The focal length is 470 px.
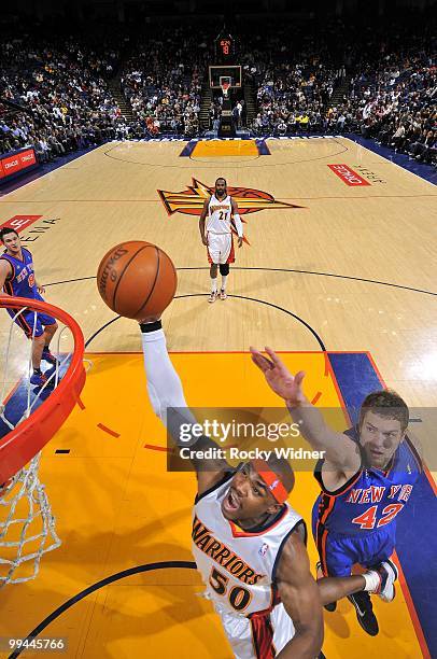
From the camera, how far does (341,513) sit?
8.43 ft

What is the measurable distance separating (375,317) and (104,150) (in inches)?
627

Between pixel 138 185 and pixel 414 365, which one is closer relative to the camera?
pixel 414 365

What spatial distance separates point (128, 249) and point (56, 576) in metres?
2.14

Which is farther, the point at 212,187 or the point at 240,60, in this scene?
the point at 240,60

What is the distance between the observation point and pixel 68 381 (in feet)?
7.88

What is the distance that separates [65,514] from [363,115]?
21.9m

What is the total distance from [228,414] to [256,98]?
2377 centimetres

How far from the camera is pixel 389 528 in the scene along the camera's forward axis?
8.83 ft

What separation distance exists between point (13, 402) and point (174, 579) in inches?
94.9

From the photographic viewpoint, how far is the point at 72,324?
2.96 metres

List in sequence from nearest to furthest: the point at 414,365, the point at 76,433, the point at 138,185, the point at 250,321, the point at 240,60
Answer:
the point at 76,433 < the point at 414,365 < the point at 250,321 < the point at 138,185 < the point at 240,60

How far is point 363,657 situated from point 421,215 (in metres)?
9.01

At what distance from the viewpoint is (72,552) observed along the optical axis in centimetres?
311

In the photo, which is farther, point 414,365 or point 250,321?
point 250,321

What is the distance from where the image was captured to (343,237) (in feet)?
28.7

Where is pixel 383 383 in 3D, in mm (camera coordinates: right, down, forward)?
(1635, 538, 4652)

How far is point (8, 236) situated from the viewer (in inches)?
170

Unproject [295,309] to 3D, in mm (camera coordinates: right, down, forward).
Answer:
(1008, -261, 6160)

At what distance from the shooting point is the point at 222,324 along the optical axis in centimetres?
583

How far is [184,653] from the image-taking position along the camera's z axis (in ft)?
8.46

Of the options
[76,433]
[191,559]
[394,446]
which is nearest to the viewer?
[394,446]

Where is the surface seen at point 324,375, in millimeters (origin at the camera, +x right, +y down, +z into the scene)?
(1084, 468, 4809)
